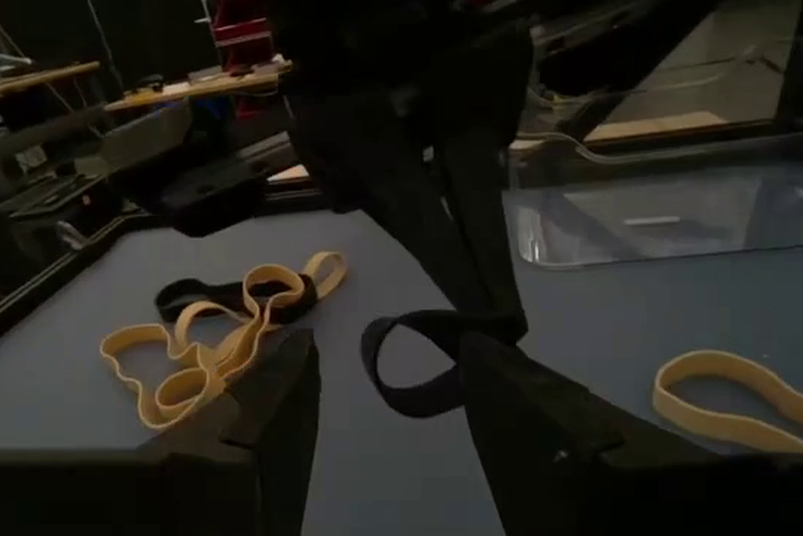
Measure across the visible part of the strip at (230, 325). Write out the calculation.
True span ≈ 14.2 cm
Edges: (128, 387), (303, 282)
Apparent span = √((303 − 128)² + (387 − 282)²) = 204 px
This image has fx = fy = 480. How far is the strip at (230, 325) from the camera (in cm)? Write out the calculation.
Distance = focal length × true span / apparent span = 480 × 14.2 / 204 = 33.4 cm
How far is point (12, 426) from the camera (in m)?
0.324
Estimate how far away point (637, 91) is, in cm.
49.2
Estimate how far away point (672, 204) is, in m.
0.407
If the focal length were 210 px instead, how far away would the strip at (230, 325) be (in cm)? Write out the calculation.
Distance = focal length × true span / apparent span = 210 × 14.2 / 204 = 14.6 cm
